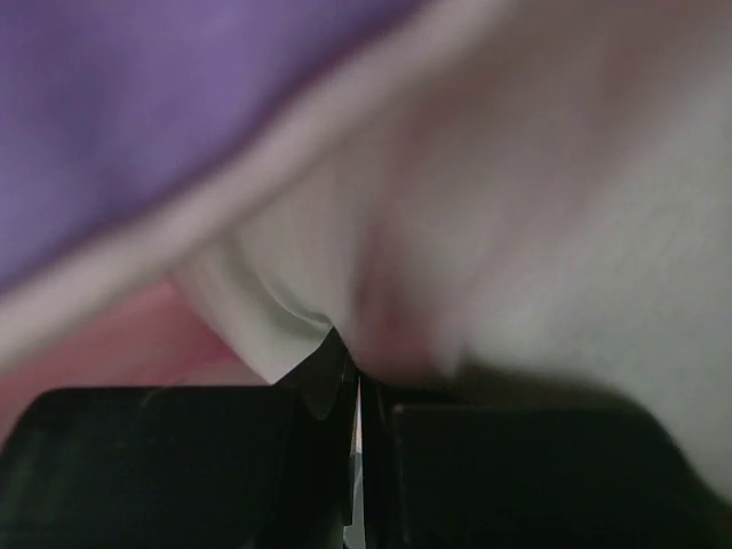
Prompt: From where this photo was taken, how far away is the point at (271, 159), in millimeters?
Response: 158 millimeters.

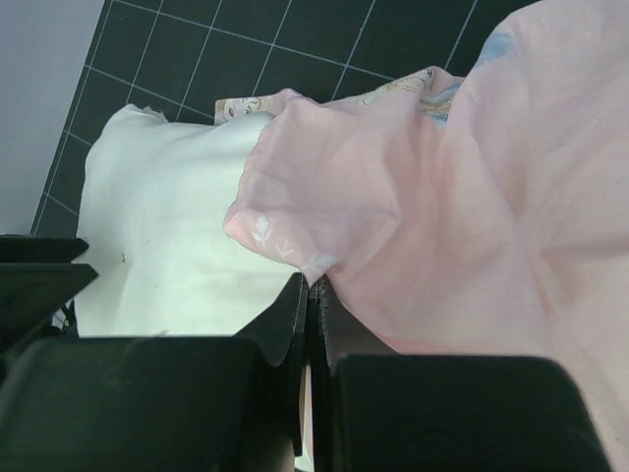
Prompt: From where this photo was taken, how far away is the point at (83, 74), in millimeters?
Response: 602 millimeters.

